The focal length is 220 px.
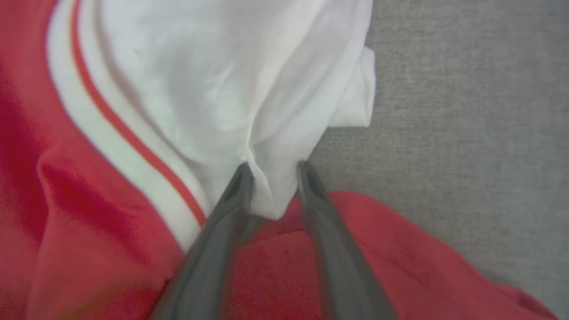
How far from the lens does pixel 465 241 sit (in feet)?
0.253

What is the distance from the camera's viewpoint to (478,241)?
76 millimetres

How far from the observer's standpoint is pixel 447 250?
77mm

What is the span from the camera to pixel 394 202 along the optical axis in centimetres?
8.2

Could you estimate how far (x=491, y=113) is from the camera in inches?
2.91

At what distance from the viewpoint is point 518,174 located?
0.072 meters

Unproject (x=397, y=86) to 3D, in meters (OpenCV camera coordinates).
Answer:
(0.042, -0.024, 0.079)

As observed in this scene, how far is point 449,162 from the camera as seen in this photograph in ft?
0.254

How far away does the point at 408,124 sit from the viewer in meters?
0.079

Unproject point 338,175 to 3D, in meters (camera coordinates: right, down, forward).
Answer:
(0.022, 0.009, 0.088)

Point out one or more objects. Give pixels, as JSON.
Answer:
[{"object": "garment", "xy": [89, 231]}]

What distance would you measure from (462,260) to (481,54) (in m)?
0.076

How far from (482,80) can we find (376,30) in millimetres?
42

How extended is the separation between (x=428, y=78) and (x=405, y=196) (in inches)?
1.76
